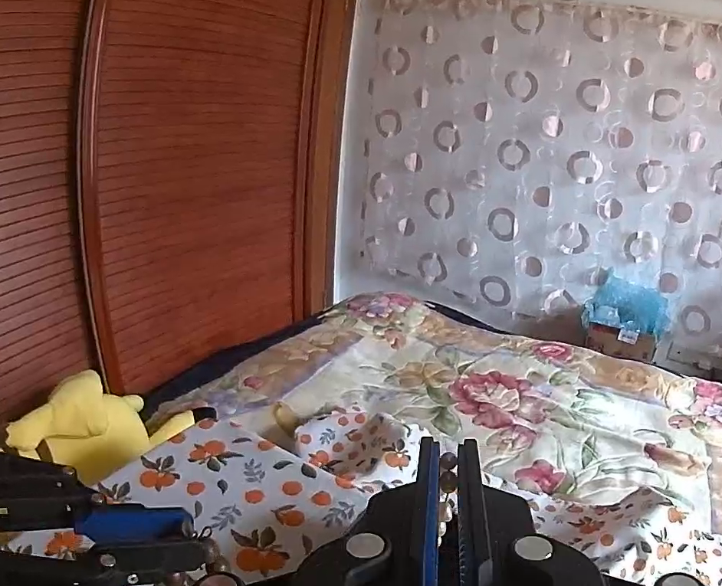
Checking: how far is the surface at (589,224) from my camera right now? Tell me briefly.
Approximately 1.87 metres.

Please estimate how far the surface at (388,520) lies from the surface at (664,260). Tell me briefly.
approx 2.09 metres

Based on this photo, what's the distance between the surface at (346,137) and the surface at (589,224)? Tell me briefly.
Best guess: 1.29 metres.

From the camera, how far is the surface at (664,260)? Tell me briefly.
1.73 metres or so.

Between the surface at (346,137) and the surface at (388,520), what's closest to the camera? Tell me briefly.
The surface at (388,520) is nearer the lens.

